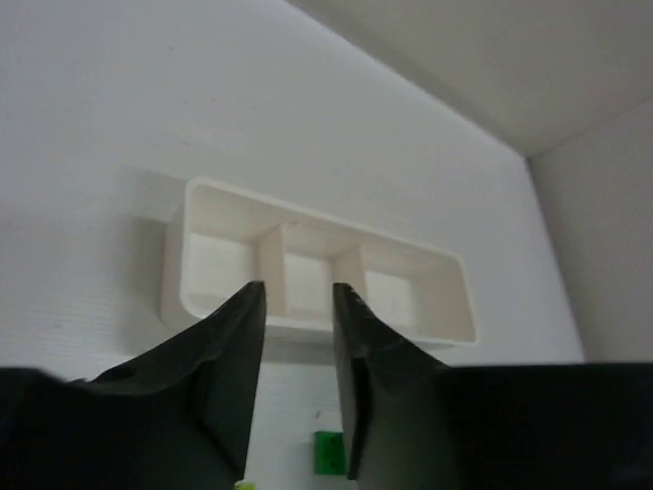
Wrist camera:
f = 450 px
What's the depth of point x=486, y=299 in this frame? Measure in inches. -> Looks like 23.5 inches.
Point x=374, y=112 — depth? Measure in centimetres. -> 59.1 centimetres, roughly.
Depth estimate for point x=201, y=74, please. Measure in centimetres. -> Its depth is about 41.6 centimetres.
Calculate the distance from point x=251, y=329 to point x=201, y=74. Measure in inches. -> The distance is about 14.4 inches.
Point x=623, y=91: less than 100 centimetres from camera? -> yes
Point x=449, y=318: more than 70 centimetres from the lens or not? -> no
